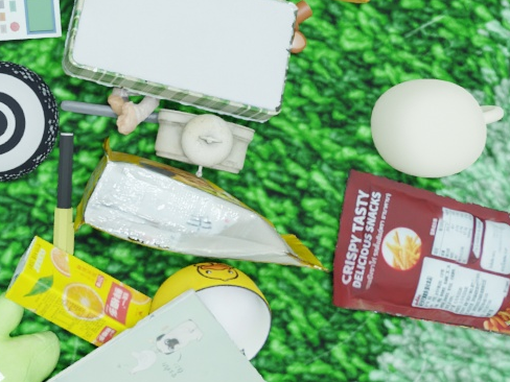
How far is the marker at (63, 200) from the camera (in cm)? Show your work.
Opposite edges: (63, 132), (63, 251)
Real size parallel to the image plane ≈ 11.9 cm
Size in the image = 251 - 132 = 119 px
Focal length ≈ 960 px
Depth = focal length × real size / size in the image = 960 × 11.9 / 119 = 96.0 cm
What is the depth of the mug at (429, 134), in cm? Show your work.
Opposite edges: (371, 113), (504, 113)
Real size parallel to the image plane ≈ 12.9 cm
Size in the image = 504 - 371 = 133 px
Depth = focal length × real size / size in the image = 960 × 12.9 / 133 = 93.1 cm
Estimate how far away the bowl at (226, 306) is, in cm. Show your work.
Opposite edges: (162, 283), (269, 331)
Real size parallel to the image plane ≈ 11.4 cm
Size in the image = √((269 - 162)² + (331 - 283)²) = 117 px
Depth = focal length × real size / size in the image = 960 × 11.4 / 117 = 93.5 cm
